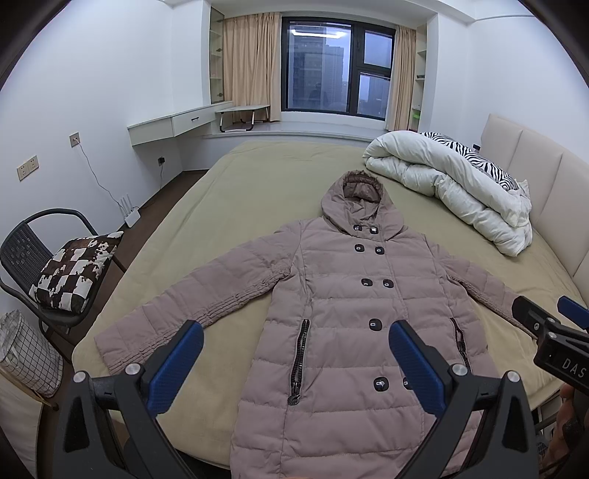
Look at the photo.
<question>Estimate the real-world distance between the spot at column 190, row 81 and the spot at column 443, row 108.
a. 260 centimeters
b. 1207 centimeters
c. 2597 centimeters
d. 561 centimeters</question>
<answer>a</answer>
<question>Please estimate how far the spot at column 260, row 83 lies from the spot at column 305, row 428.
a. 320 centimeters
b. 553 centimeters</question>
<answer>a</answer>
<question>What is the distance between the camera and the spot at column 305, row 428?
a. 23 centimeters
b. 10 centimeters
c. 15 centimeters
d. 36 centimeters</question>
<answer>a</answer>
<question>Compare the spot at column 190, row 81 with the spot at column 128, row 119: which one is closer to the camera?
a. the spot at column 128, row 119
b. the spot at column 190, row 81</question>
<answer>a</answer>
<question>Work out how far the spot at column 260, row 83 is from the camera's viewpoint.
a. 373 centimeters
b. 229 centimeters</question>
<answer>b</answer>
